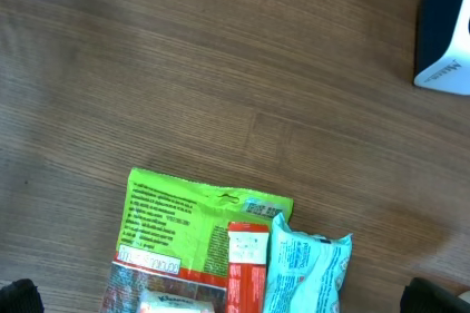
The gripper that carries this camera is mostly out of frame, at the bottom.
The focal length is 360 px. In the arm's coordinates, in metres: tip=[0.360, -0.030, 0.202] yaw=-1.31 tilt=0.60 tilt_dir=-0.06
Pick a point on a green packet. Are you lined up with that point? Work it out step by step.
Green packet: pixel (179, 211)
Where the gripper would land if lowered straight down: (169, 240)
Gap right in the picture ≈ 0.008 m
Gap up in the picture ≈ 0.023 m
Picture right, in the arm's axes = (cos(yaw), sin(yaw)) = (cos(-1.31), sin(-1.31)) = (0.258, -0.966)
Picture up, in the arm's axes = (-sin(yaw), cos(yaw)) = (0.966, 0.258)
Move = gap right × picture right + gap up × picture up = 0.008 × (0.258, -0.966) + 0.023 × (0.966, 0.258) = (0.024, -0.002) m
Goal = tip + move = (0.360, -0.030) + (0.024, -0.002) = (0.384, -0.032) m
Distance to move = √(0.024² + (-0.002)²) = 0.024 m
Lined up (within 0.02 m)? 0.024 ≥ 0.02, so no
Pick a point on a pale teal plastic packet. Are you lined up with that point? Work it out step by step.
Pale teal plastic packet: pixel (307, 261)
Where the gripper would land if lowered straight down: (169, 240)
Gap right in the picture ≈ 0.110 m
Gap up in the picture ≈ -0.016 m
Picture right, in the arm's axes = (cos(yaw), sin(yaw)) = (cos(-1.31), sin(-1.31)) = (0.258, -0.966)
Picture up, in the arm's axes = (-sin(yaw), cos(yaw)) = (0.966, 0.258)
Move = gap right × picture right + gap up × picture up = 0.110 × (0.258, -0.966) + (-0.016) × (0.966, 0.258) = (0.013, -0.110) m
Goal = tip + move = (0.360, -0.030) + (0.013, -0.110) = (0.373, -0.140) m
Distance to move = √(0.013² + (-0.110)²) = 0.111 m
Lined up (within 0.02 m)? 0.111 ≥ 0.02, so no
